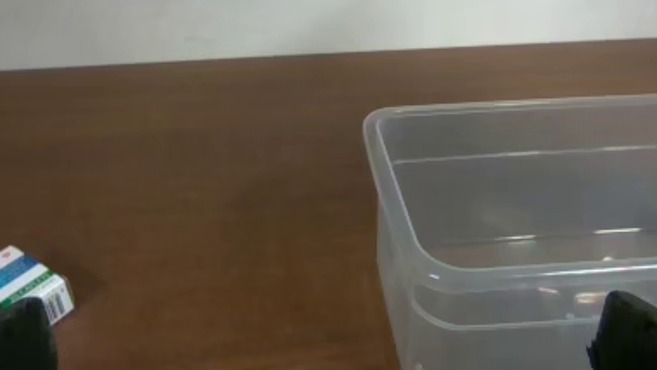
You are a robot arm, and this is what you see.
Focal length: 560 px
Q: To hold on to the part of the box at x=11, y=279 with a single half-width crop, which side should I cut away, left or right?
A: Right.
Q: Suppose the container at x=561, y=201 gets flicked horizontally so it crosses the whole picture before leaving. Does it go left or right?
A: Left.
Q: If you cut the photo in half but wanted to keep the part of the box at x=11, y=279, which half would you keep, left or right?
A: Left.
